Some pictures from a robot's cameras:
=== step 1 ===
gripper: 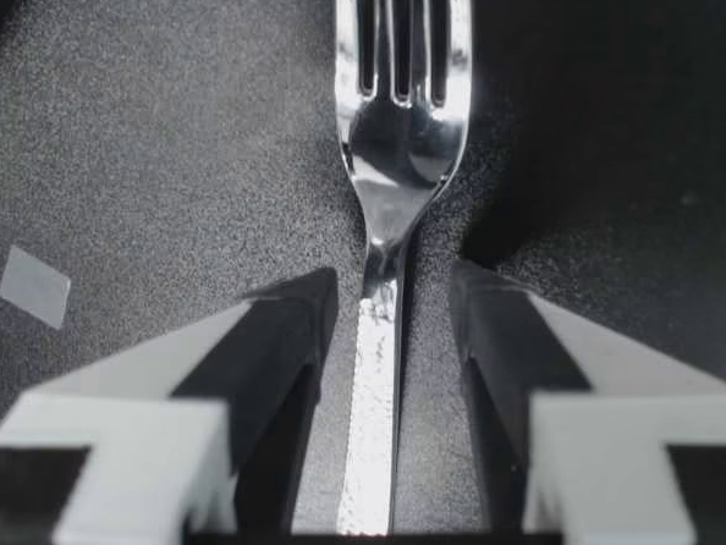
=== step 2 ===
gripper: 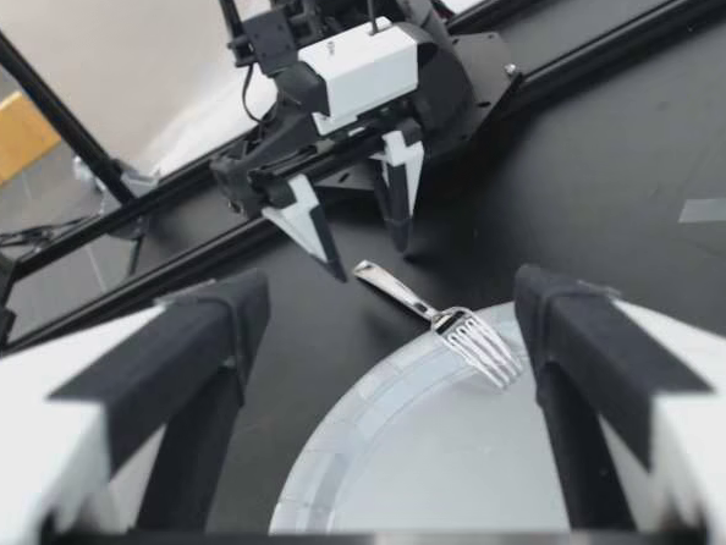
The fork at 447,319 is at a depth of 18.8 in.
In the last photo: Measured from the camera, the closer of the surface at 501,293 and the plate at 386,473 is the plate at 386,473.
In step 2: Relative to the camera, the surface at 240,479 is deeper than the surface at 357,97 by 2.6 in.
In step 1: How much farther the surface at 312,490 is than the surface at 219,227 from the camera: 1.1 in.
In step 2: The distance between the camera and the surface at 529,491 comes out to 14.9 in.
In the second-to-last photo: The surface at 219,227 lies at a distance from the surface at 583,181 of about 3.0 in.
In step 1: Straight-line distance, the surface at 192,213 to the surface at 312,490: 3.1 in.
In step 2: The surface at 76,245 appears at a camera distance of 34.8 in.
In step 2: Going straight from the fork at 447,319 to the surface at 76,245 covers 21.9 in.
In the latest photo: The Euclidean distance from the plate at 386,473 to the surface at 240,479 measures 4.5 in.
